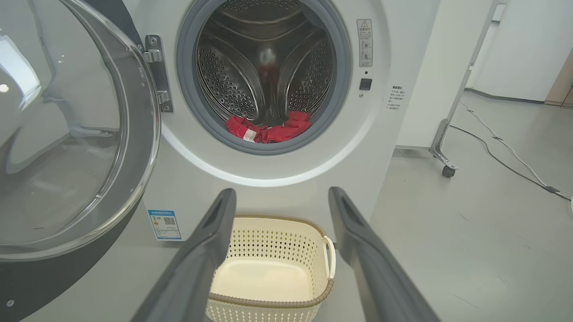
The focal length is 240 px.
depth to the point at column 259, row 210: 60 cm
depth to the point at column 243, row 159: 53 cm
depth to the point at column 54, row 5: 23 cm
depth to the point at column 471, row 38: 99 cm
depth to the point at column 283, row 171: 54 cm
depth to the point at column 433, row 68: 105 cm
